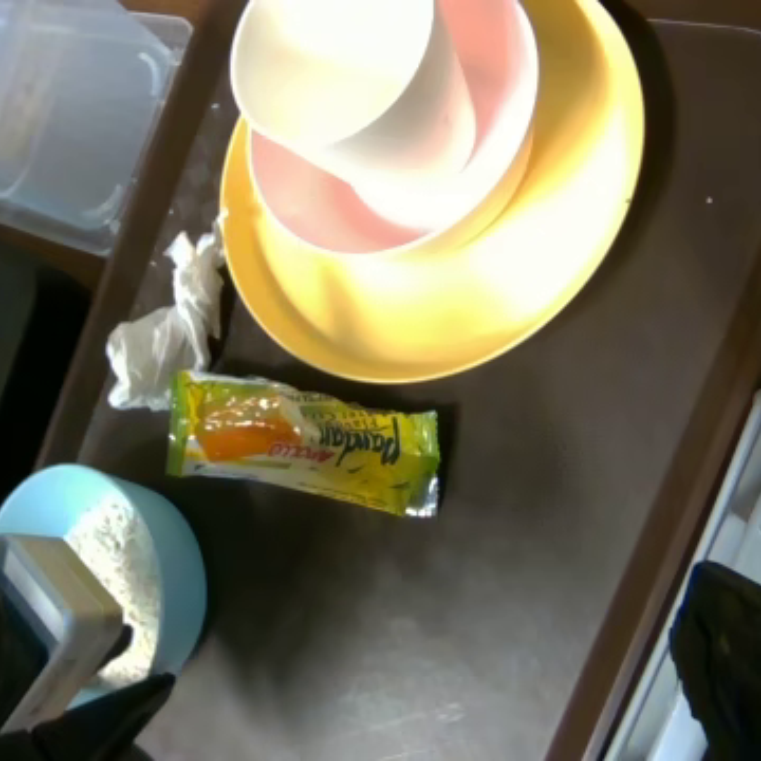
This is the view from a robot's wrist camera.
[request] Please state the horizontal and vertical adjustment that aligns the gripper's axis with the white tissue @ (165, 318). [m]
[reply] left 0.080m, then down 0.040m
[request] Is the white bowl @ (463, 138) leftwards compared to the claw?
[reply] no
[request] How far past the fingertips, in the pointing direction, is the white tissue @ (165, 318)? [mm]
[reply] 241mm
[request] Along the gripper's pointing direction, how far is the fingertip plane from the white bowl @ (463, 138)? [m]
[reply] 0.187m
